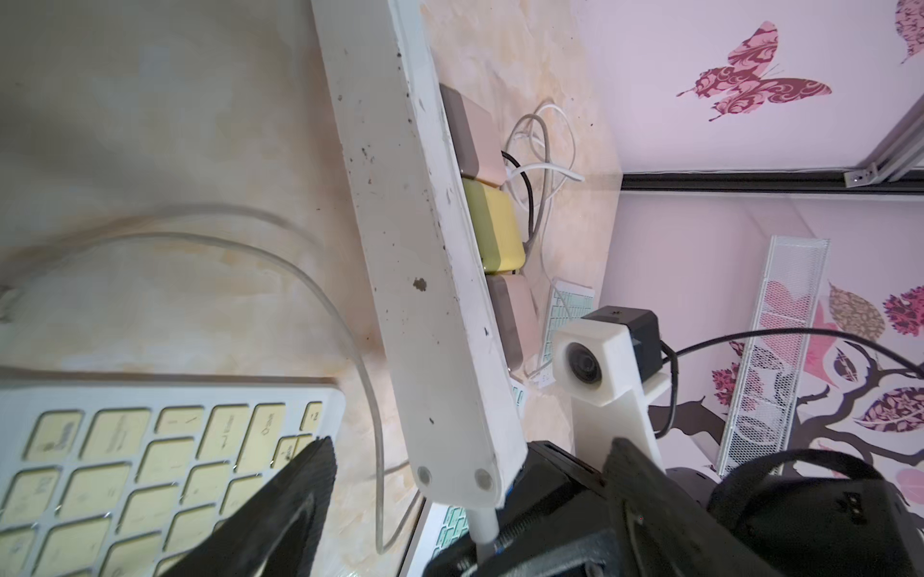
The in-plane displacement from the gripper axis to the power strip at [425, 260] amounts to 14 millimeters to the left and 42 millimeters up.
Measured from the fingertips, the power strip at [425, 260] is 60 millimeters away.
